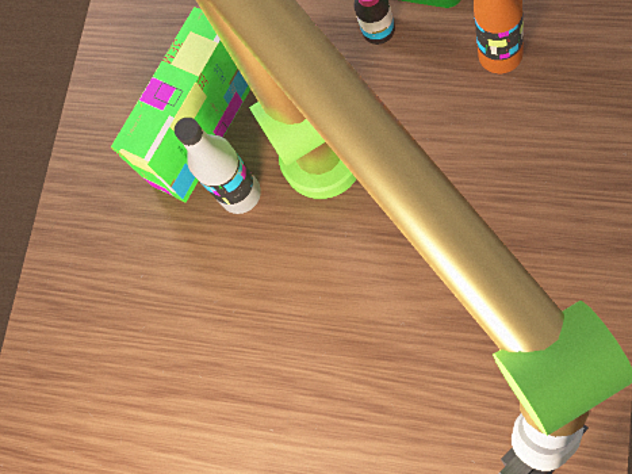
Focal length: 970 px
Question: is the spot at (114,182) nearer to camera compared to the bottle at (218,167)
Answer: no

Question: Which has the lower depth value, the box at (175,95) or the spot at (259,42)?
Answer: the spot at (259,42)

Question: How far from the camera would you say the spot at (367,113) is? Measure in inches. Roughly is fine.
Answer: 35 in

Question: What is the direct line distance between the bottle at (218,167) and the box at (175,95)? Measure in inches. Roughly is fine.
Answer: 5 in

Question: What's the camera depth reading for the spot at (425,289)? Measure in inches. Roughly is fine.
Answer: 49 in

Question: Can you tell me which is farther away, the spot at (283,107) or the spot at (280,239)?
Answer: the spot at (280,239)

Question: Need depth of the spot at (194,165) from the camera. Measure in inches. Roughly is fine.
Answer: 47 in

